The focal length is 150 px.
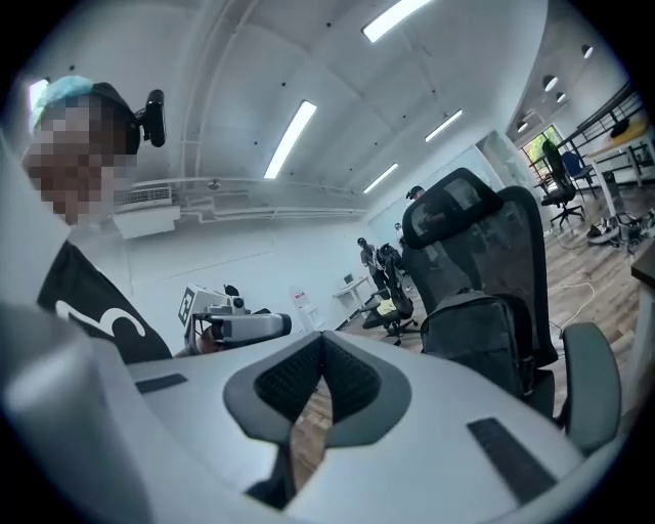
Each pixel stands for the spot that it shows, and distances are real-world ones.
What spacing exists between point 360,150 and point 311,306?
4162mm

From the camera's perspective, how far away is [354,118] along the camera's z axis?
2.617 meters

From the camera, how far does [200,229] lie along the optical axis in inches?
92.17

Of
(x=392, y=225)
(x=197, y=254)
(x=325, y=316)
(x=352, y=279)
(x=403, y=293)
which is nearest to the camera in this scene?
(x=403, y=293)

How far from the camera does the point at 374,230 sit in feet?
17.641

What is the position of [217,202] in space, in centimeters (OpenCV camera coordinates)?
(-211.7, -108.6, 251.3)

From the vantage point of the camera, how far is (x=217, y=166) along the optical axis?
7.158ft

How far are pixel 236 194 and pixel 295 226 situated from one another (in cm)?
150.4

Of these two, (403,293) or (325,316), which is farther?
(325,316)

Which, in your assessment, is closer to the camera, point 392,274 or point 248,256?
point 392,274

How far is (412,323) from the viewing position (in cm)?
180.8

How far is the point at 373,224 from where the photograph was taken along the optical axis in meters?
5.388

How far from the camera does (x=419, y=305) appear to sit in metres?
2.290

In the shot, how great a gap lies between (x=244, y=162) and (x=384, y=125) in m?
3.440

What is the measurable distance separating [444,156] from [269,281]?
19.033 ft

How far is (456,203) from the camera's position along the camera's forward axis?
402mm

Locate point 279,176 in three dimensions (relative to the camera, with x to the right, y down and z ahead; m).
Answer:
(-1.147, -1.978, 3.387)

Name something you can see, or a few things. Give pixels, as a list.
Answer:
- bag [481,337]
